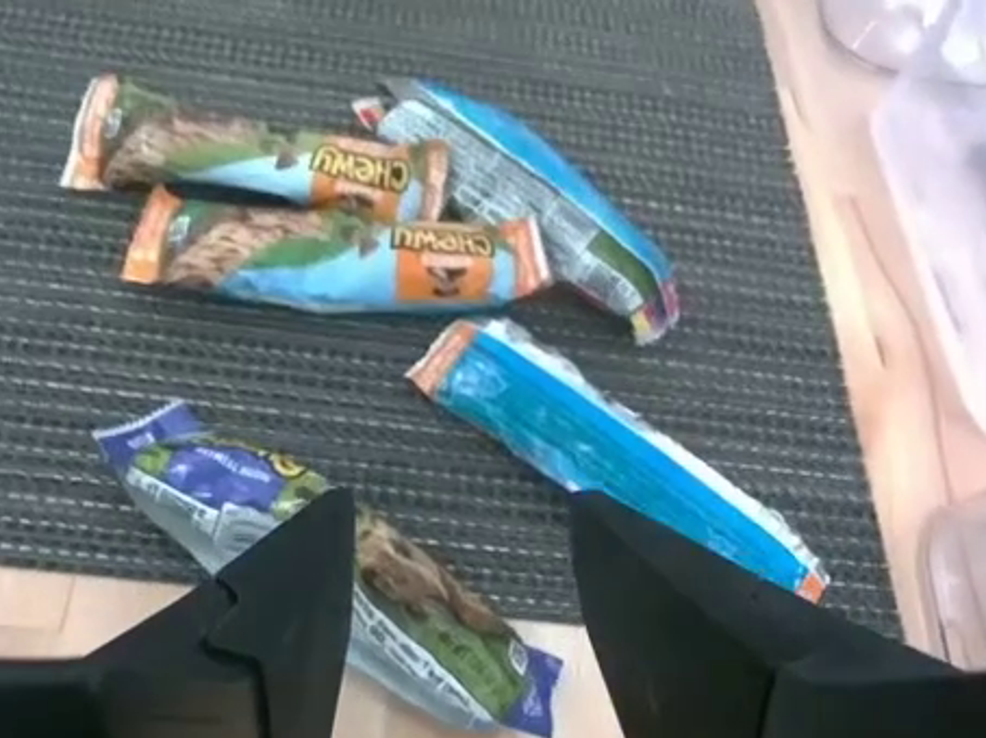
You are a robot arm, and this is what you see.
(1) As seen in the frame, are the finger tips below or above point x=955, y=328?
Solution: below
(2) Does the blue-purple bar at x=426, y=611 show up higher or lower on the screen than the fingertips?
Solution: lower
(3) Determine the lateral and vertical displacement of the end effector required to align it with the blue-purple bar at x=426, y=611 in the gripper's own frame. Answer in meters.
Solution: left 0.004 metres, down 0.055 metres
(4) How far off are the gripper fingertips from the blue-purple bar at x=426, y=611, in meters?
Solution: approx. 0.073 metres
